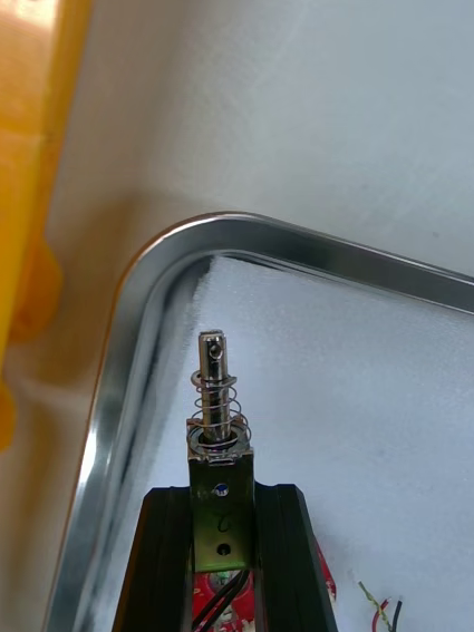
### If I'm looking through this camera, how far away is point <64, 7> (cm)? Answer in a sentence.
The estimated depth of point <64, 7> from the camera is 8.1 centimetres.

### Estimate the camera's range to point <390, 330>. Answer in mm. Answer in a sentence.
Point <390, 330> sits 178 millimetres from the camera.

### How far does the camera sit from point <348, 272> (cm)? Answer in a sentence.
From where the picture was taken, point <348, 272> is about 14.1 centimetres away.

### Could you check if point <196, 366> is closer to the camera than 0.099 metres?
no

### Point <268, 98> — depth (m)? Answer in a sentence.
The range from the camera to point <268, 98> is 0.149 metres.

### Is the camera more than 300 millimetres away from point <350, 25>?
no

